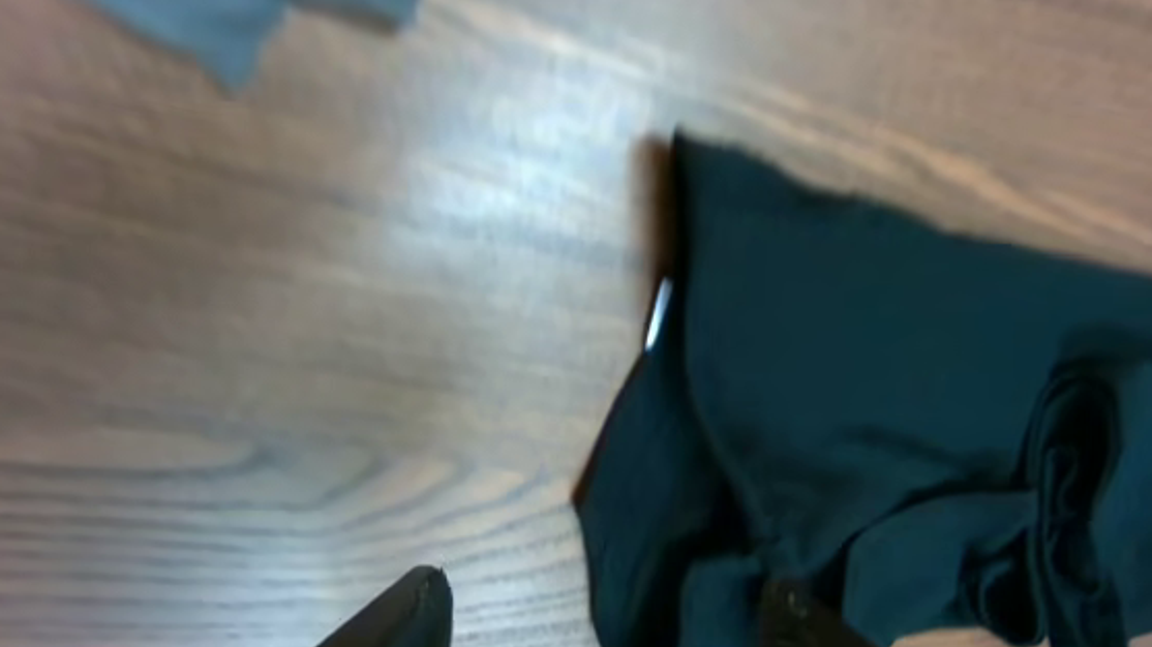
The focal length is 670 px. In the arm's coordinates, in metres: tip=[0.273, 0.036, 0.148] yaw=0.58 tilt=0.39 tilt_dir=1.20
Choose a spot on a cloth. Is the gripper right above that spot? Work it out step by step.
Cloth: pixel (940, 418)
Where the gripper would land: (465, 358)
Offset right in the image ~ 0.218 m
Offset up in the image ~ -0.041 m
Image right, in the arm's axes = (cos(yaw), sin(yaw)) = (cos(0.58), sin(0.58)) = (0.836, 0.548)
Image up, in the arm's axes = (-sin(yaw), cos(yaw)) = (-0.548, 0.836)
Move = offset right * image right + offset up * image up = 0.218 * (0.836, 0.548) + (-0.041) * (-0.548, 0.836) = (0.205, 0.085) m
Target = tip + move = (0.273, 0.036) + (0.205, 0.085) = (0.478, 0.121) m
Distance to move = sqrt(0.205**2 + 0.085**2) = 0.222 m
Lined up (within 0.02 m)? 0.222 >= 0.02, so no
